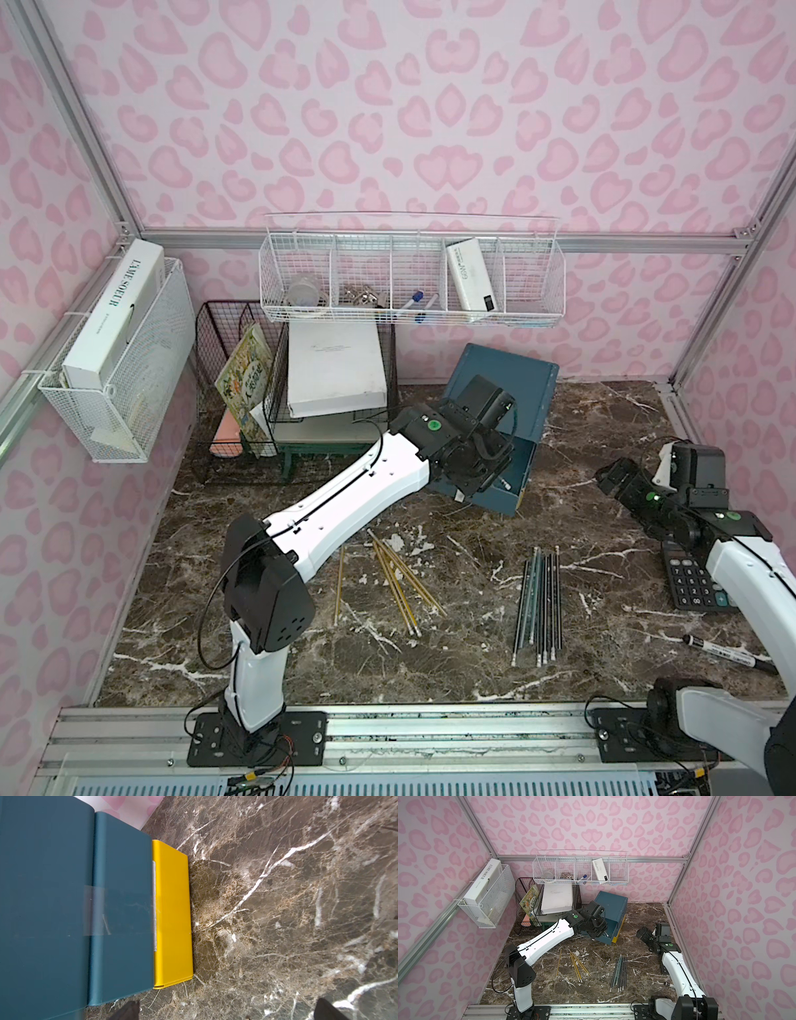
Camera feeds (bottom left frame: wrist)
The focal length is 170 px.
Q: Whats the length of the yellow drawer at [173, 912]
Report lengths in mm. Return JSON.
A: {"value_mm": 201}
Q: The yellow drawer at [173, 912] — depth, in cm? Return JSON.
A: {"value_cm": 27.1}
